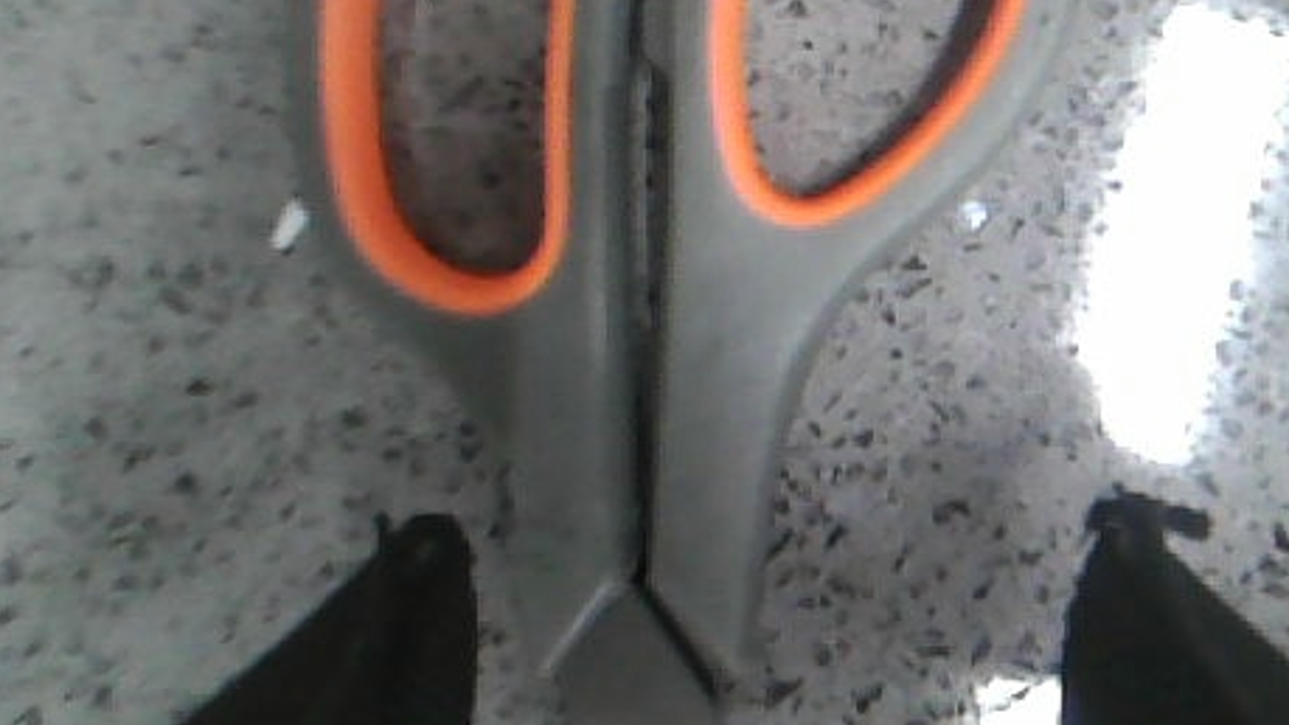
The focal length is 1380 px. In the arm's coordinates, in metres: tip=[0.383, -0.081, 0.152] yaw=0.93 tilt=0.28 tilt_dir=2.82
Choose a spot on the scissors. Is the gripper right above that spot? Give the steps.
Scissors: pixel (636, 566)
Spot straight below the gripper: (791, 519)
Offset right in the image ~ -0.016 m
Offset up in the image ~ -0.006 m
Image right, in the arm's axes = (cos(yaw), sin(yaw)) = (cos(0.93), sin(0.93)) = (0.598, 0.802)
Image up, in the arm's axes = (-sin(yaw), cos(yaw)) = (-0.802, 0.598)
Move = offset right * image right + offset up * image up = -0.016 * (0.598, 0.802) + (-0.006) * (-0.802, 0.598) = (-0.005, -0.016) m
Target = tip + move = (0.383, -0.081) + (-0.005, -0.016) = (0.378, -0.097) m
Length of the move = sqrt((-0.005)**2 + (-0.016)**2) = 0.017 m
Lined up (within 0.02 m)? 0.017 < 0.02, so yes
